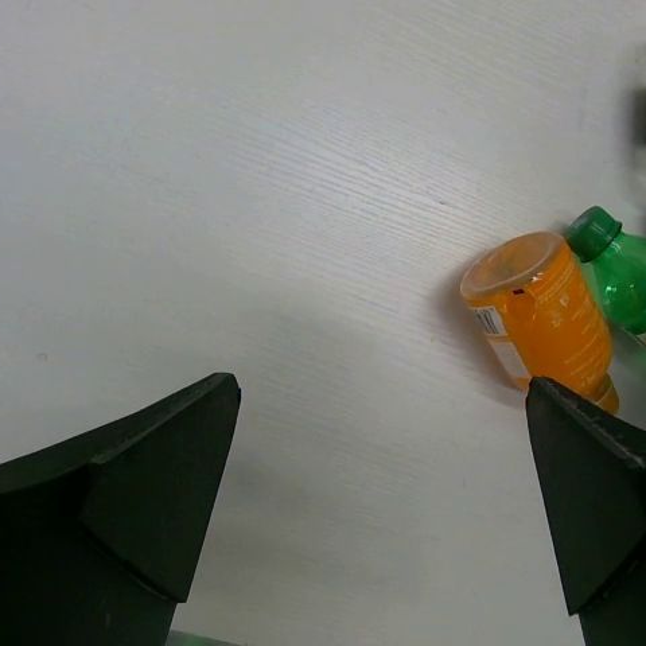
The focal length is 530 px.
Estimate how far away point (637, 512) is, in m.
0.084
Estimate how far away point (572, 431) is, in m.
0.113
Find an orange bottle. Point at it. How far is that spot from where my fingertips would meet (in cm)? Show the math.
Where the fingertips would meet: at (379, 387), depth ≈ 14.9 cm
Orange bottle: at (524, 290), depth ≈ 26.1 cm
Ahead = object depth − fingertip depth = 26.1 − 14.9 = 11.2 cm
Right of the fingertips ≈ 6.7 cm
Down from the fingertips ≈ -3.6 cm
Straight-line distance = √(ahead² + right² + down²) = √(11.2² + 6.7² + (-3.6)²) = 13.5 cm
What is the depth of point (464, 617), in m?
0.338
